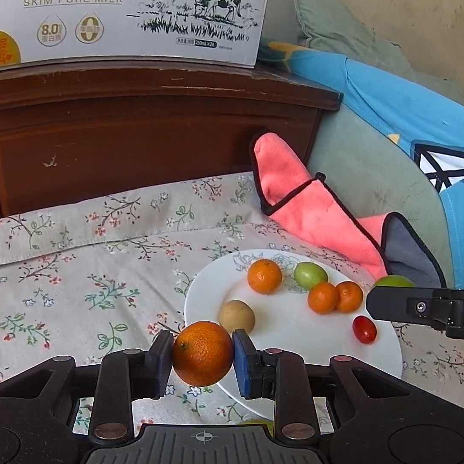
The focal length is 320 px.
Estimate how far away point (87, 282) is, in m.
0.280
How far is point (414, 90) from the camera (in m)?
0.309
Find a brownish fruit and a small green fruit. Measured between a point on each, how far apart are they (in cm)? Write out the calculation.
Brownish fruit: pixel (236, 316), depth ≈ 24.2 cm
Small green fruit: pixel (310, 274), depth ≈ 30.3 cm
Offset in the image plane ≈ 8.4 cm
Depth offset = 30.3 - 24.2 = 6.1 cm
Total distance = sqrt(offset in the image plane^2 + depth offset^2) = sqrt(8.4^2 + 6.1^2) = 10.4 cm
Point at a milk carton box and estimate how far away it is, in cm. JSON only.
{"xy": [119, 10], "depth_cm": 25.8}
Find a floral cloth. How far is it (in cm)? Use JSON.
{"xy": [33, 290], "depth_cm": 26.2}
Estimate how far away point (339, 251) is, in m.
0.384
